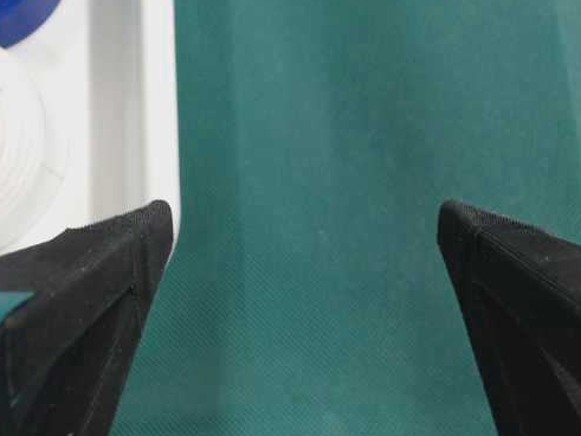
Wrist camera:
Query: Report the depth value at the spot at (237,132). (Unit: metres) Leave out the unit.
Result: 0.264
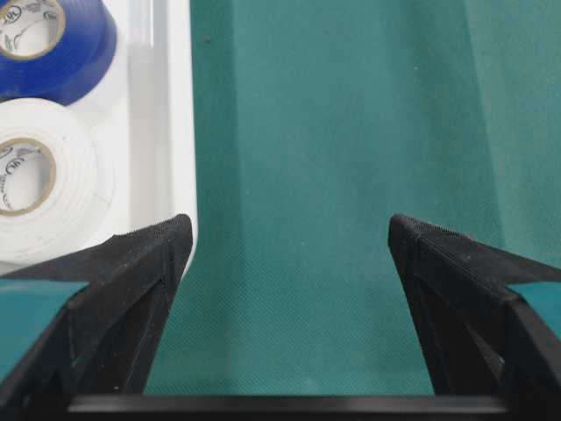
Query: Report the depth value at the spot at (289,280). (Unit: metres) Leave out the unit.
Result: 0.248
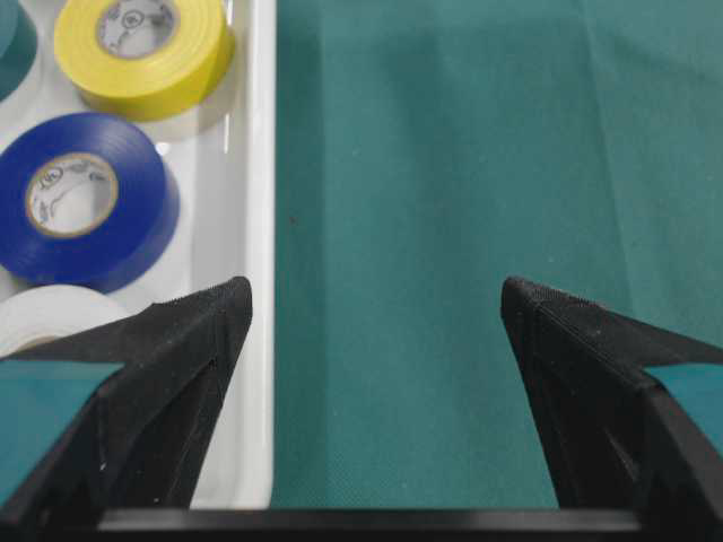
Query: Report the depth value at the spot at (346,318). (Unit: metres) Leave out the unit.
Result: 0.275
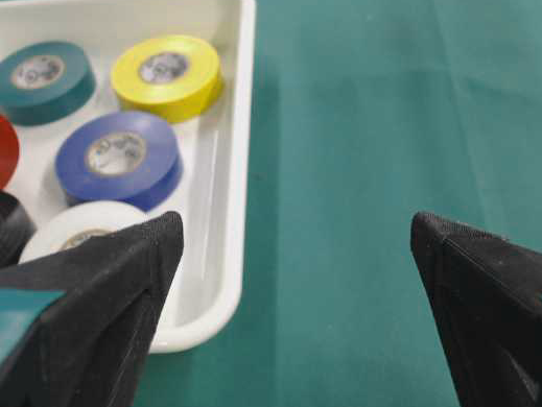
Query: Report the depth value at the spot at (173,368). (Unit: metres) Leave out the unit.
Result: 0.327
